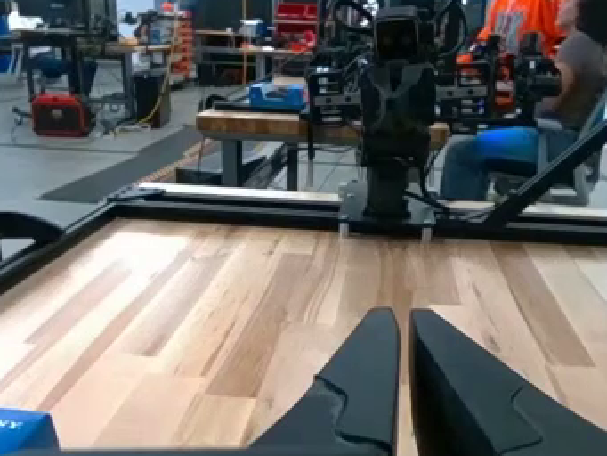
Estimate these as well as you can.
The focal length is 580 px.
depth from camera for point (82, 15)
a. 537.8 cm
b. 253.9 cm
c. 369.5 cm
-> a. 537.8 cm
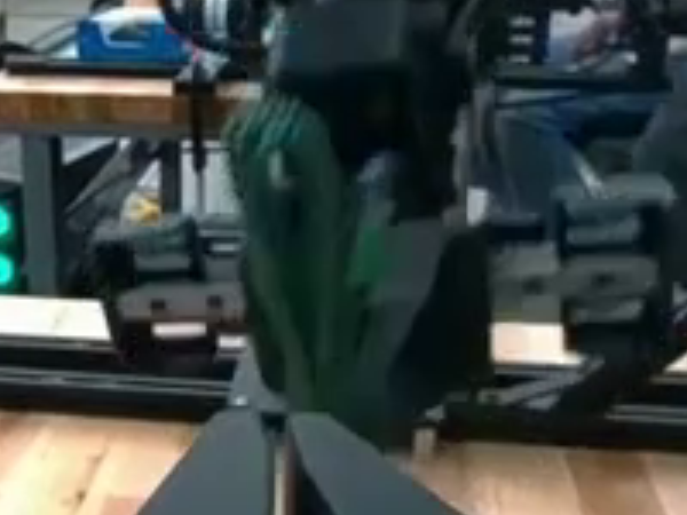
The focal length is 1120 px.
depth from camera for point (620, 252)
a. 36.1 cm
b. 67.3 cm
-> a. 36.1 cm
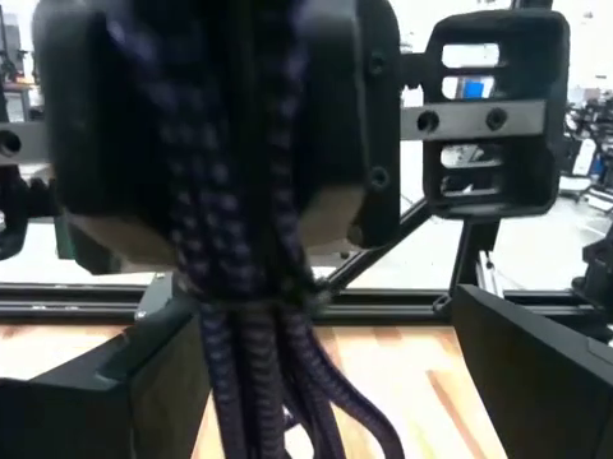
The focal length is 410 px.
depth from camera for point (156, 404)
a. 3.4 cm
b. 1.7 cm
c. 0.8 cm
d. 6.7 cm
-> d. 6.7 cm
